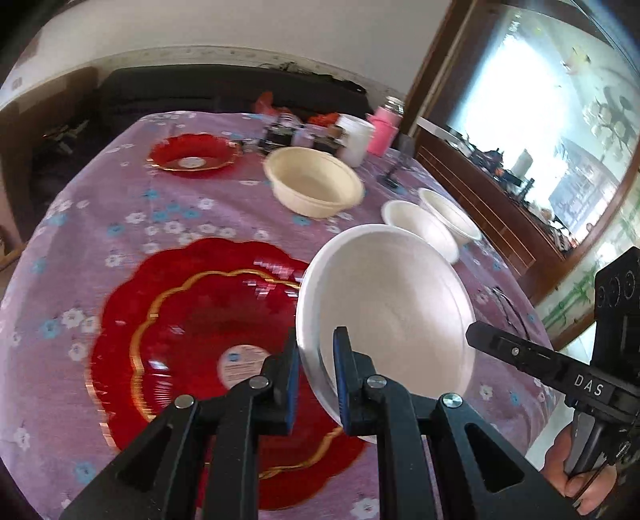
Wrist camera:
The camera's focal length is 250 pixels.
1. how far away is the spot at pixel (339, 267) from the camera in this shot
Approximately 14.5 centimetres
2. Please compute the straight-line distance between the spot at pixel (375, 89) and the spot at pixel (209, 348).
Approximately 202.4 centimetres
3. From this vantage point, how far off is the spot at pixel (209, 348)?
Approximately 17.6 centimetres
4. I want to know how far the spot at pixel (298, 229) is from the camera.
Approximately 31.5 centimetres
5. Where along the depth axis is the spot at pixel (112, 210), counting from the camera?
Approximately 22.7 centimetres
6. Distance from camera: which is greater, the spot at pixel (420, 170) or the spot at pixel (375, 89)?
The spot at pixel (375, 89)
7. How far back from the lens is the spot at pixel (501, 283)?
Approximately 41.7 centimetres
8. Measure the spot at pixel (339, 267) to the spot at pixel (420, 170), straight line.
Approximately 71.0 centimetres
